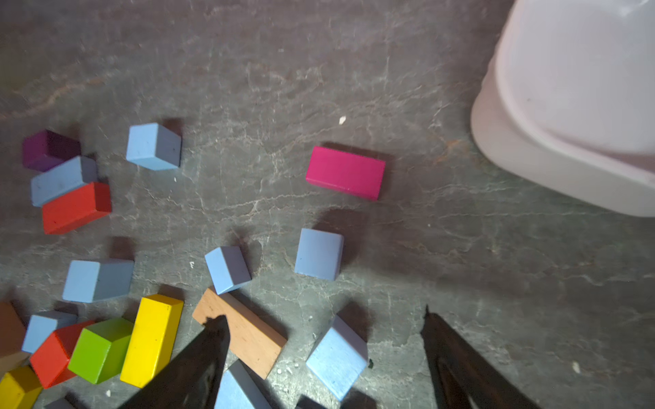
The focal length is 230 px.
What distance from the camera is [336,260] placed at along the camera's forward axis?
15.9cm

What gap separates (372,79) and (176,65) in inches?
8.35

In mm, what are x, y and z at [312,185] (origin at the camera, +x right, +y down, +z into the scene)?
(-9, -12, 202)

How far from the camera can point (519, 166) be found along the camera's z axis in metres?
0.16

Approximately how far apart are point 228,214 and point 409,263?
0.16 m

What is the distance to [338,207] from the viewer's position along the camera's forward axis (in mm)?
195

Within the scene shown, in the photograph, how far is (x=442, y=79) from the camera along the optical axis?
0.658 feet

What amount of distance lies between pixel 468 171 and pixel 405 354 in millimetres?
139

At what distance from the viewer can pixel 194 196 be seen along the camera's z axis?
219 millimetres

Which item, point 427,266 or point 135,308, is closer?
point 427,266

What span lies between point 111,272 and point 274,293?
0.14 m

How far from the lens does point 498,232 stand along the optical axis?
0.565 ft

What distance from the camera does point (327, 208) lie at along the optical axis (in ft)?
0.64

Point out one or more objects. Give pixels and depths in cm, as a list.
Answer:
- blue cube [337,357]: 14.7 cm

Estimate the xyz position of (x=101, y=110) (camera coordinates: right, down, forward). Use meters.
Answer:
(-0.249, -0.094, 0.258)

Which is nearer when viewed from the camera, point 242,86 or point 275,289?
point 275,289

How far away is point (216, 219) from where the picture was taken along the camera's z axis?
21.1 centimetres

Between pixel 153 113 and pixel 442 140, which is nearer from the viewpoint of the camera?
pixel 442 140
